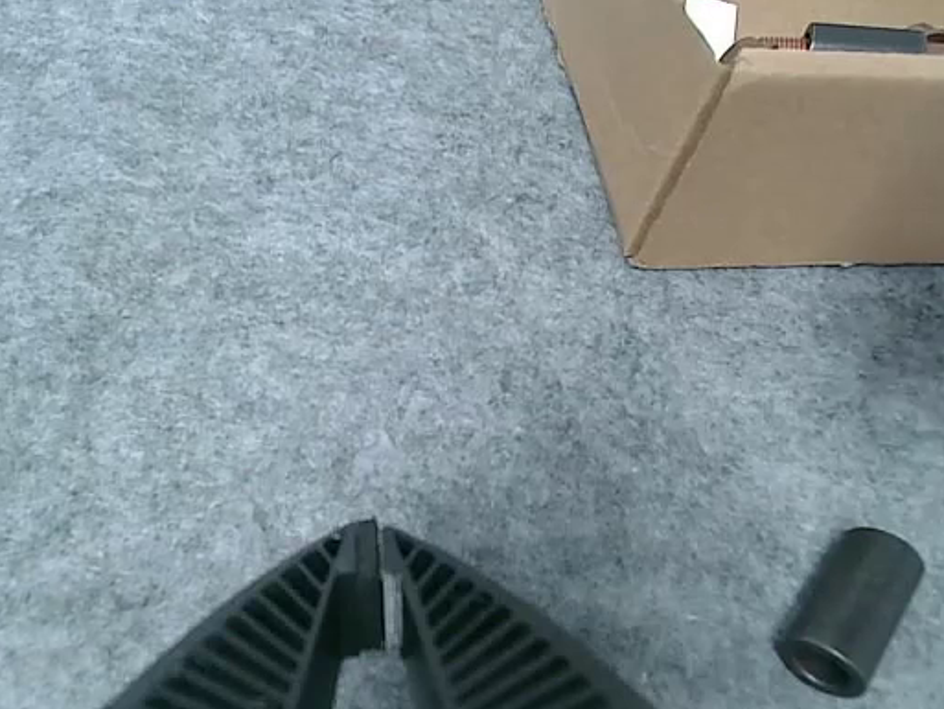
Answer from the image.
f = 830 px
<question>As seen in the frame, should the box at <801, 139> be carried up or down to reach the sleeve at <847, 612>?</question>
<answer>down</answer>
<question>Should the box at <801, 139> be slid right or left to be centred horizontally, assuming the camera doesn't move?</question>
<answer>left</answer>
